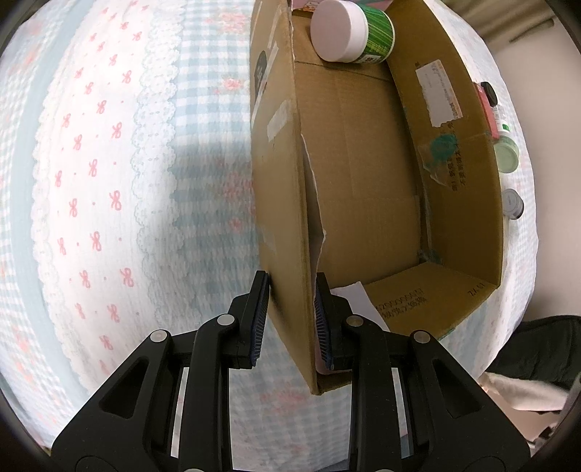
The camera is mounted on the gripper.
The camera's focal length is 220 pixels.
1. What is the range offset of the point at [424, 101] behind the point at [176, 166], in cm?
by 2.8 cm
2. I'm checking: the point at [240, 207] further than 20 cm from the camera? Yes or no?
no
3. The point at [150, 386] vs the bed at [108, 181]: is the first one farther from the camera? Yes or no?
no
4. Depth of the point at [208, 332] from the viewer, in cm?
Depth: 7.6 cm.
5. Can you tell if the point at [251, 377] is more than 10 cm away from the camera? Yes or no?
yes
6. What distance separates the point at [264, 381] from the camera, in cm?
I'd say 16.2 cm.
